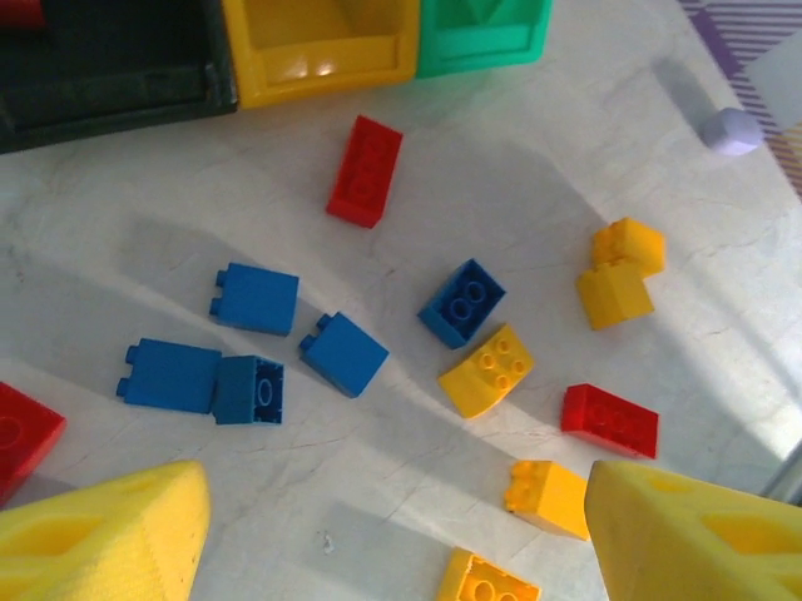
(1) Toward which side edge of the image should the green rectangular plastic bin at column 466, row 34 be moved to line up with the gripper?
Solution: left
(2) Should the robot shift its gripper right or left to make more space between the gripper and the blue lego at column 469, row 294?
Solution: left
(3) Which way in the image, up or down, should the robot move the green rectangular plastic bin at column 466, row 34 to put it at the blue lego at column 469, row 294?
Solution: down
